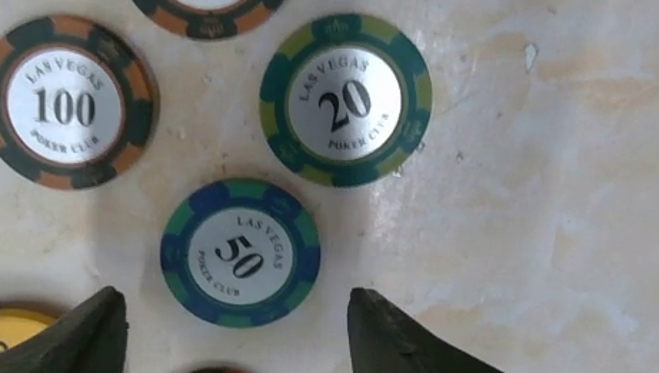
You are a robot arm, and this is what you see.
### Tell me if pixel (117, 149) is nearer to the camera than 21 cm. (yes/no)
Yes

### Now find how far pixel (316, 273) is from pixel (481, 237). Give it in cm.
4.3 cm

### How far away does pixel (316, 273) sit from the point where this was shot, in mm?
158 mm

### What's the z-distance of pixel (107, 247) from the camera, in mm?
149 mm

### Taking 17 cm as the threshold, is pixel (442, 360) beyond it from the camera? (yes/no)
No

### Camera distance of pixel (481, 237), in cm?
16.2 cm

